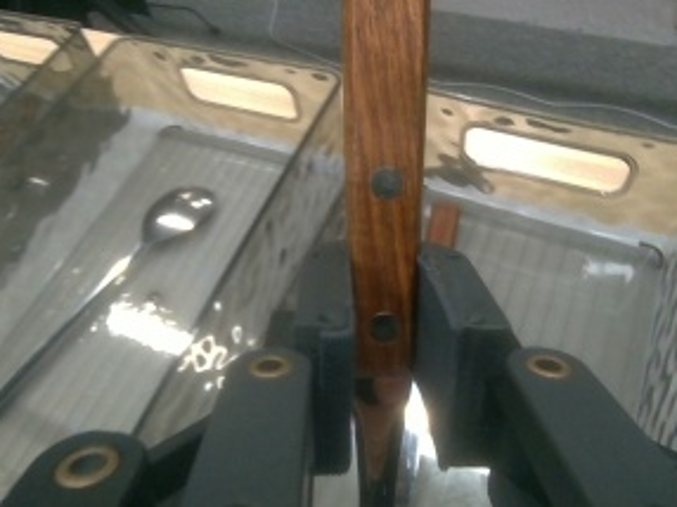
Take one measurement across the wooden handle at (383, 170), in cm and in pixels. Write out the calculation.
Physical span ≈ 1.1 cm
Edges: (349, 170), (420, 170)
Span in the image = 420 − 349 = 71 px
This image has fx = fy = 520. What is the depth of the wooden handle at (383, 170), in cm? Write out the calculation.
Depth = focal length × physical span ÷ span in the image = 520 × 1.1 ÷ 71 = 8.1 cm
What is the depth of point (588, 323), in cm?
26.4
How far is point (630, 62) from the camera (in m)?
1.394
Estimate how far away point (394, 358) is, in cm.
8.8
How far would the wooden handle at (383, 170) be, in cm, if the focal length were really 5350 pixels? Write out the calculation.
Depth = focal length × physical span ÷ span in the image = 5350 × 1.1 ÷ 71 = 82.9 cm
